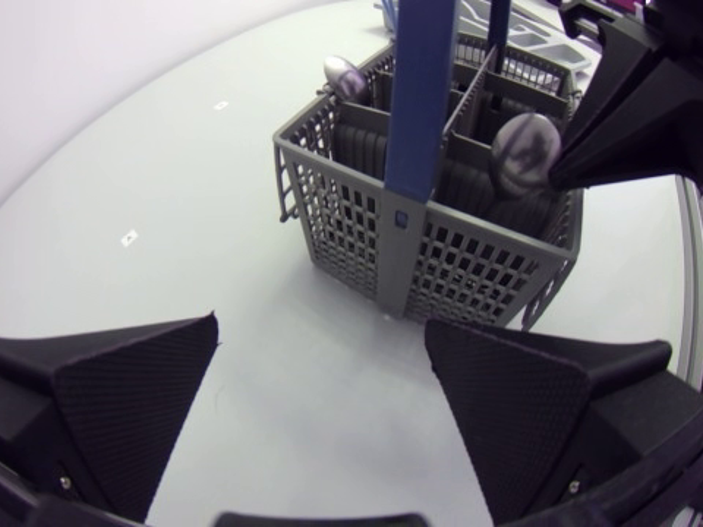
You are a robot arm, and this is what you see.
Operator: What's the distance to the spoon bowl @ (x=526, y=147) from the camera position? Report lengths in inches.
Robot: 4.3
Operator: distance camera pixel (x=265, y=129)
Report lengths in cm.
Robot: 35.4
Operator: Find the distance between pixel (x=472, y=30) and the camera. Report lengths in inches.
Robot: 17.6
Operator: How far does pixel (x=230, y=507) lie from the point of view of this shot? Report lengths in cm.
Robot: 15.7
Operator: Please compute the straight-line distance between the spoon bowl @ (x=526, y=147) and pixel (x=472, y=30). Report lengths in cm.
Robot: 51.4
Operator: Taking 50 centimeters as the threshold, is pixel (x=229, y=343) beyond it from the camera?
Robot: no
